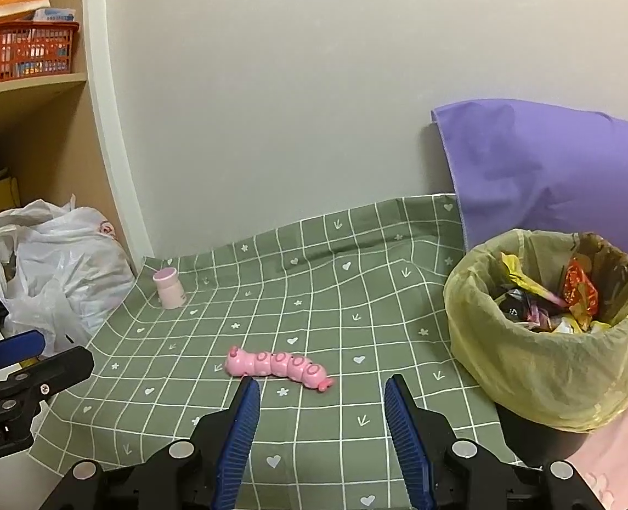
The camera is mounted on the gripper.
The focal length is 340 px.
Order the spot at (x=370, y=246) and the spot at (x=158, y=265) by distance to the camera: which is closest? the spot at (x=370, y=246)
What depth would a depth sensor at the camera report for the spot at (x=85, y=302)? (in inches) 18.6 inches
If you measured from the camera, would the spot at (x=433, y=437) or the spot at (x=277, y=30) be closer? the spot at (x=433, y=437)
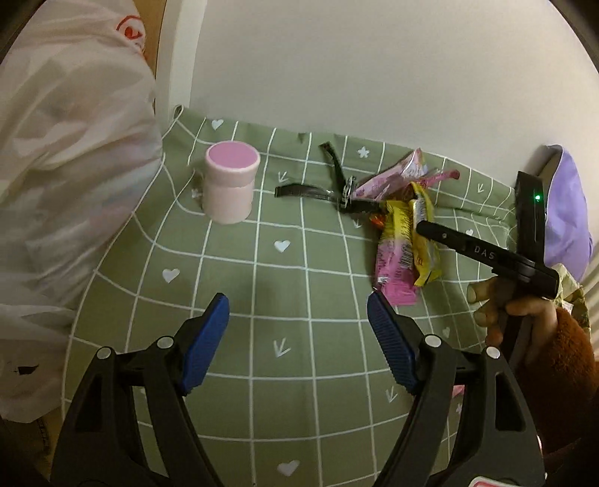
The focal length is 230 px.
Order the spot at (x=262, y=142) and the spot at (x=247, y=424) by distance to the camera: which is closest? the spot at (x=247, y=424)
What depth would a depth sensor at the camera report for the spot at (x=428, y=315)? (in inches) 8.6 inches
If you measured from the camera, would the spot at (x=264, y=435) or the spot at (x=368, y=215) be closer? the spot at (x=264, y=435)
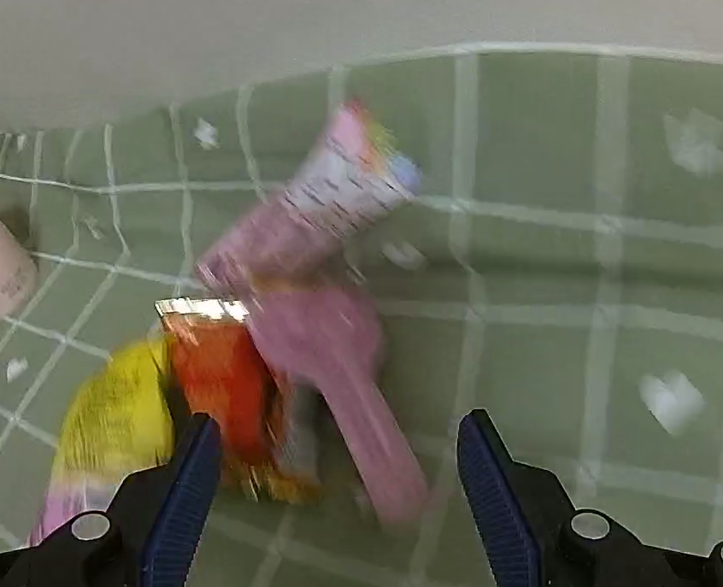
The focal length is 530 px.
Order the spot at (x=143, y=497) and the spot at (x=294, y=171) by distance to the camera: which is closest? the spot at (x=143, y=497)
What depth would a depth sensor at the camera report for the spot at (x=361, y=276)? (in inches) 8.0 inches
If you measured from the camera, would the spot at (x=166, y=238) or the spot at (x=610, y=14) be closer? the spot at (x=610, y=14)
